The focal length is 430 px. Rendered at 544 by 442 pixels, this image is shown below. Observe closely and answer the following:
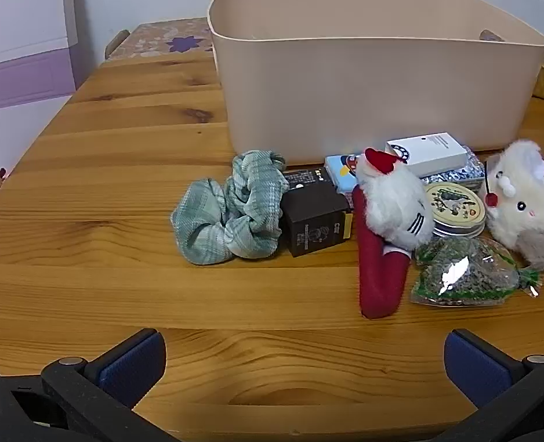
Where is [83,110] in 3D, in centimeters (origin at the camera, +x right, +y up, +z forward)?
(-23.0, 13.3, 47.9)

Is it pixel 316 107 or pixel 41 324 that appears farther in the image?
pixel 316 107

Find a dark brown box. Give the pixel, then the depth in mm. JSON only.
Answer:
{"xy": [316, 224], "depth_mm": 277}

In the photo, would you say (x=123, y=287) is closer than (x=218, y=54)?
Yes

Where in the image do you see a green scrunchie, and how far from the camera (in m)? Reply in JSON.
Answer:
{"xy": [229, 216], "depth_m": 0.286}

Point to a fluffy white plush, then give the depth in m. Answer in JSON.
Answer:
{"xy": [534, 204], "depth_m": 0.258}

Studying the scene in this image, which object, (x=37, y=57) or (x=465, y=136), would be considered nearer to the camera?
(x=465, y=136)

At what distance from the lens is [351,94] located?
304mm

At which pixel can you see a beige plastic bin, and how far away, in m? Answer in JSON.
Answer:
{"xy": [377, 76], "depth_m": 0.294}

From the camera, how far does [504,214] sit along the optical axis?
0.896 ft

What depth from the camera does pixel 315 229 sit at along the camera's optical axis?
0.915ft

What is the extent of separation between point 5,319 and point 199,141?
0.237 m

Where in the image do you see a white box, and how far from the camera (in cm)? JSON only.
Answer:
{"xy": [430, 152], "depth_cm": 30.9}

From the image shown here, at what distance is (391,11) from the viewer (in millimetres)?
448

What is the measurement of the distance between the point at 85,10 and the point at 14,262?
24.93 inches

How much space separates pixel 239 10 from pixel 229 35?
30 millimetres

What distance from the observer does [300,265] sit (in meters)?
0.282

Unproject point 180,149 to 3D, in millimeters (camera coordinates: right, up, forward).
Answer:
(-86, 67, 396)

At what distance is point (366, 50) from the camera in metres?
0.278

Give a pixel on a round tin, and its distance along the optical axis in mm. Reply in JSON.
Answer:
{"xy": [456, 210], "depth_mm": 285}

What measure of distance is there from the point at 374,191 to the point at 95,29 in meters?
0.735

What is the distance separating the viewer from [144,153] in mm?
396

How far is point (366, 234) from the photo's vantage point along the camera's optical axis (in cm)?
25.9
